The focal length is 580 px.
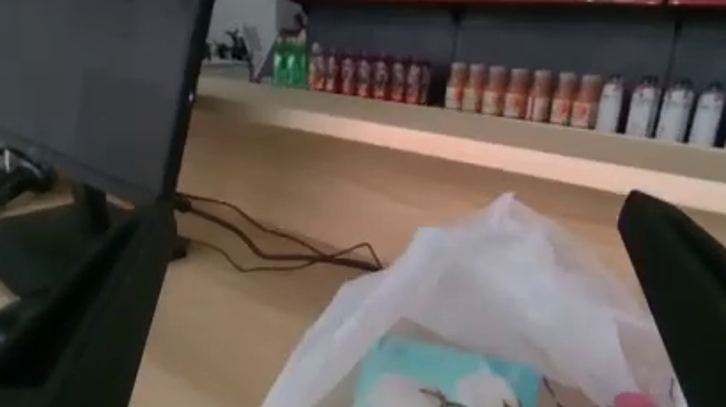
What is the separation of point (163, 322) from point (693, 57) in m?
1.853

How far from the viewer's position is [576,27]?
1.968 metres

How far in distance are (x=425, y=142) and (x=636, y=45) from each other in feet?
5.525

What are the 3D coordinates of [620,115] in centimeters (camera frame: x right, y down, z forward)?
(79.3, -26.8, 180.6)

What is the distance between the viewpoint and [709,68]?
1.774 metres

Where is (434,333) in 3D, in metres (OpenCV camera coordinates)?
(0.042, 0.078, 0.341)

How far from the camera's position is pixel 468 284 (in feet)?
1.155

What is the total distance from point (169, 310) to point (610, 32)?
184.8cm

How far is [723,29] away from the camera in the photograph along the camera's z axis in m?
1.727

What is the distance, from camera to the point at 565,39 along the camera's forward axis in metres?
2.001

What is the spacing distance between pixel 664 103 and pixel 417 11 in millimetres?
994

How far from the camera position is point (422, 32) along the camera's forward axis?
2.294m

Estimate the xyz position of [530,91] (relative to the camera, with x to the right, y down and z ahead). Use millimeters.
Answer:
(549, -367, 1933)

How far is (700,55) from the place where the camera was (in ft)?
5.838

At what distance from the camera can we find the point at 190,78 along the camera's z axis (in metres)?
0.483

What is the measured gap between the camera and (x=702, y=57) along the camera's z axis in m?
1.777
